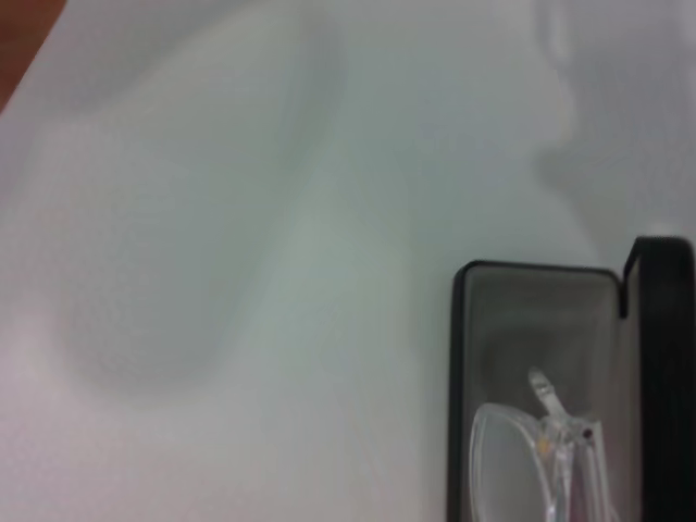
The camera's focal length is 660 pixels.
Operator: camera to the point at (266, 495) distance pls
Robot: 26.7 cm.
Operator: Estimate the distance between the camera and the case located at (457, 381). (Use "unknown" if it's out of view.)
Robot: 27.6 cm.
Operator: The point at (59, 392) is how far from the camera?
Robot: 26.1 cm.
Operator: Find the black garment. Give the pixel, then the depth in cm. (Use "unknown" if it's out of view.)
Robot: unknown
